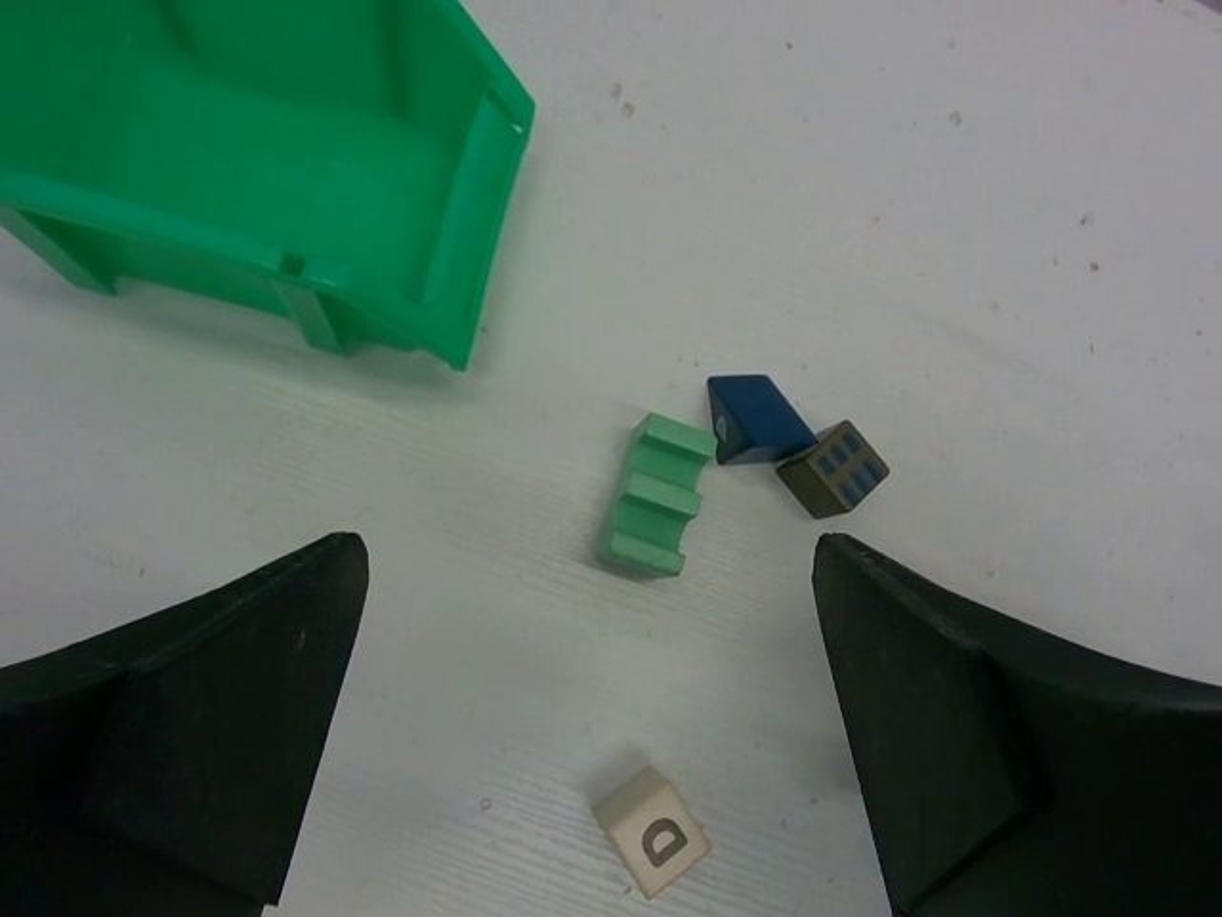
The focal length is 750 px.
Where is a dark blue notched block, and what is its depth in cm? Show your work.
Location: (757, 425)
Opposite edges: (713, 421), (797, 415)
Apparent size = √((797 − 713)² + (421 − 415)²) = 84 px
True size ≈ 3.5 cm
Depth = focal length × true size ÷ apparent size = 750 × 3.5 ÷ 84 = 31.2 cm
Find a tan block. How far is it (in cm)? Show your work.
Location: (659, 841)
Opposite edges: (623, 788), (680, 873)
Apparent size = √((680 − 623)² + (873 − 788)²) = 102 px
True size ≈ 3.6 cm
Depth = focal length × true size ÷ apparent size = 750 × 3.6 ÷ 102 = 26.5 cm
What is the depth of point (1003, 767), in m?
0.077
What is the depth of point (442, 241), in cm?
27.8
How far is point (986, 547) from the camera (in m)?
0.351
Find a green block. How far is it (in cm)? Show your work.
Location: (655, 505)
Opposite edges: (634, 572), (680, 424)
Apparent size = √((680 − 634)² + (572 − 424)²) = 155 px
True size ≈ 6.1 cm
Depth = focal length × true size ÷ apparent size = 750 × 6.1 ÷ 155 = 29.5 cm
